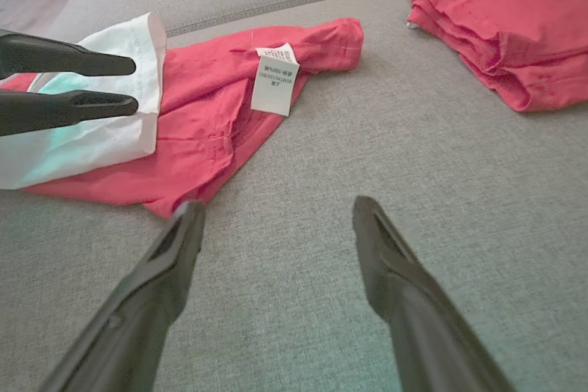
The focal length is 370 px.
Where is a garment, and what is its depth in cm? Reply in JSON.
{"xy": [214, 132], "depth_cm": 20.9}
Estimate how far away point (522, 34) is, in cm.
21.3
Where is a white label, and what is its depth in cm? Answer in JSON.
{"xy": [276, 74], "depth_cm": 23.1}
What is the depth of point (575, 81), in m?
0.20
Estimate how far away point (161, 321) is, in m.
0.08
